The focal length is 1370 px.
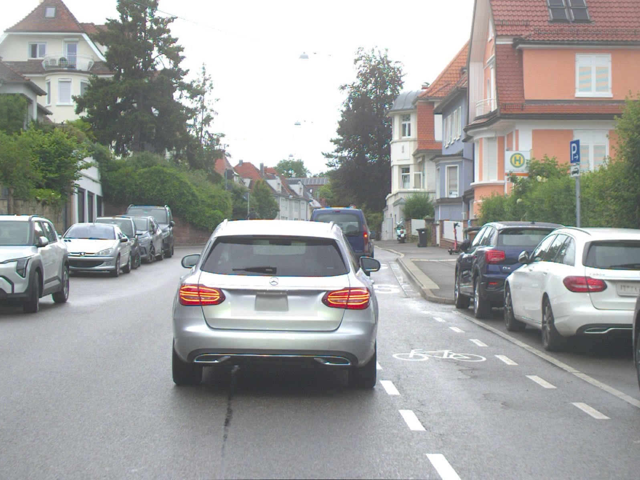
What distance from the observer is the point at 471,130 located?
238ft

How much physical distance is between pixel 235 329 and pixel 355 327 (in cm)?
95

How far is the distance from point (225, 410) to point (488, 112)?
53909mm

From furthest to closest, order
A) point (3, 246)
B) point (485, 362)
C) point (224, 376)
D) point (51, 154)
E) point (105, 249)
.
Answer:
point (51, 154), point (105, 249), point (3, 246), point (485, 362), point (224, 376)

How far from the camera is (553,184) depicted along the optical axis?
126 ft

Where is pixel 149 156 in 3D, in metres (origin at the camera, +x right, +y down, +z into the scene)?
(-8.51, -4.12, 68.16)

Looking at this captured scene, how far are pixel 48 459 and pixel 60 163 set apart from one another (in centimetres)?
4538

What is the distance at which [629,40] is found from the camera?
5476 centimetres

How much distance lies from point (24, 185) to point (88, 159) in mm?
8309

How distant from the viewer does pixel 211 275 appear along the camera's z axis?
36.1 feet

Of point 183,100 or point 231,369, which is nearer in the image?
point 231,369

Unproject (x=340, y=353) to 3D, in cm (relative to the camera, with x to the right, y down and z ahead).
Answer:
(16, 89, 1075)

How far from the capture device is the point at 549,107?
54.5 metres

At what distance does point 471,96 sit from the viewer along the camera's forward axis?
72.0 meters

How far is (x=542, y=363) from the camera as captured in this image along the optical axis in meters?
14.9

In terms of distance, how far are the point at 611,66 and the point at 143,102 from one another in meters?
28.9

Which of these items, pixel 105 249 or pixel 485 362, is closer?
pixel 485 362

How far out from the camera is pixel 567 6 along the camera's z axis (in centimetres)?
5678

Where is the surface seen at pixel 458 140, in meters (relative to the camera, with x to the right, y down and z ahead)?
(7.80, -5.59, 77.27)

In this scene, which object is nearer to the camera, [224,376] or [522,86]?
[224,376]

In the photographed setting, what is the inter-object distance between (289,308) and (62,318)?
405 inches

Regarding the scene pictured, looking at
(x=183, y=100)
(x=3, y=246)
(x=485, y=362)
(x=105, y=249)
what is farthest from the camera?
(x=183, y=100)

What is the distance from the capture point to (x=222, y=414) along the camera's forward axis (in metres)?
10.5
